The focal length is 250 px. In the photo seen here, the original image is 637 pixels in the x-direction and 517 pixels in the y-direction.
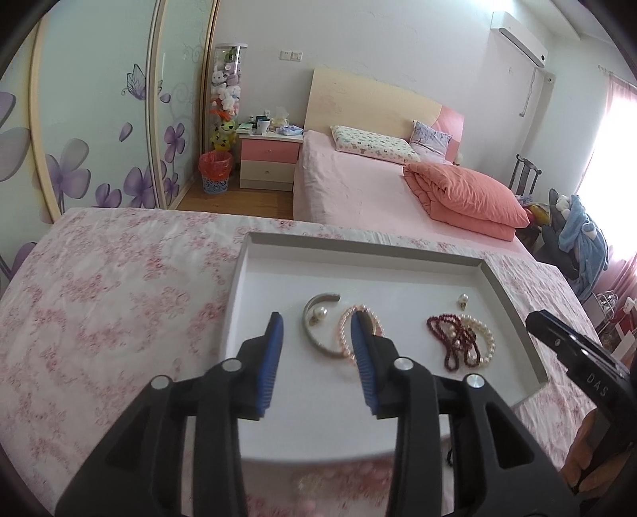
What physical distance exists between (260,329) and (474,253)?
1.244ft

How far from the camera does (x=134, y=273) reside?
21.1 centimetres

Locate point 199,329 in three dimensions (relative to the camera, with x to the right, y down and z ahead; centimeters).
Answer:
(-10.2, 6.0, 18.8)

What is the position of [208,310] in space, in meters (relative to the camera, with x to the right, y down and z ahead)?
(-0.099, 0.046, 0.203)

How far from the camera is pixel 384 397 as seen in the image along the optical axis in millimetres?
62

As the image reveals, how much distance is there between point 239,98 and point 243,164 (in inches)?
23.57

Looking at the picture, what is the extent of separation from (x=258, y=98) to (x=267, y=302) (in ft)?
6.552

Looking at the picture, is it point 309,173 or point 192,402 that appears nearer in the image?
point 192,402

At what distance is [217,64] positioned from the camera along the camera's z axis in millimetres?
1257

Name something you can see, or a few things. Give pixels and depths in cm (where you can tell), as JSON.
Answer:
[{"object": "white tray", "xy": [358, 247], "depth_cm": 26.8}, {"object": "silver bangle", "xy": [307, 323]}]

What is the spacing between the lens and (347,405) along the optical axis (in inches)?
6.42

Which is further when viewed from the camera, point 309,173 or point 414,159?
point 414,159

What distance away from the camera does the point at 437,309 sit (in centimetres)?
25.4

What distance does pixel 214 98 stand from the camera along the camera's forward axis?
1.431 meters

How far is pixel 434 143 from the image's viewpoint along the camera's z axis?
5.875 ft

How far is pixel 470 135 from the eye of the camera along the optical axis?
75.38 inches

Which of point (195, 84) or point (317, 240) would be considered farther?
point (195, 84)

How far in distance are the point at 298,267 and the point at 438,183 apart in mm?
1077
